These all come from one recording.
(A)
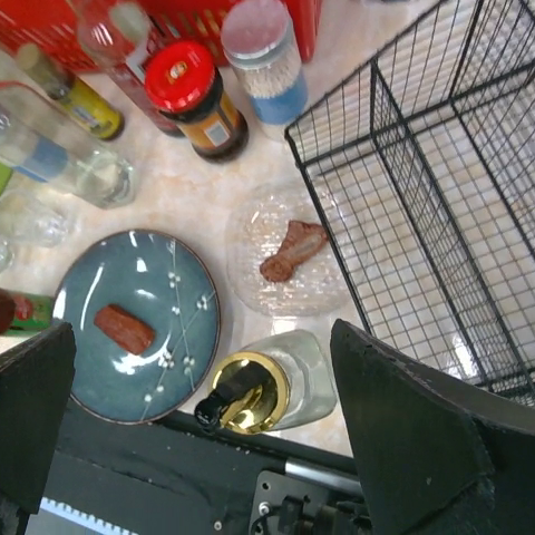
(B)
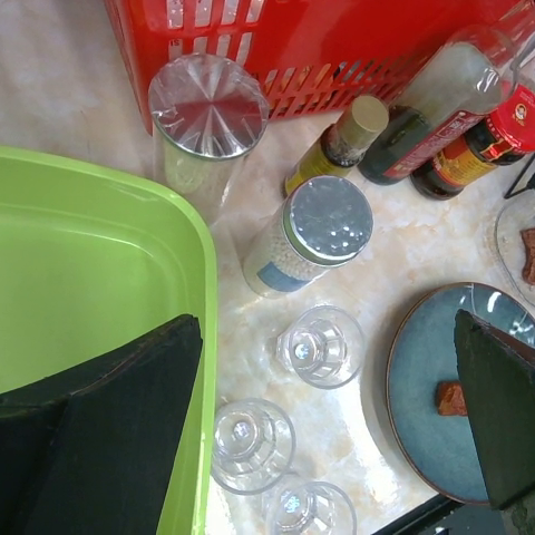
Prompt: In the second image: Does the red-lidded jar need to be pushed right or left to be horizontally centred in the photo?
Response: left

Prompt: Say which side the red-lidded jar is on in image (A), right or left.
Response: left

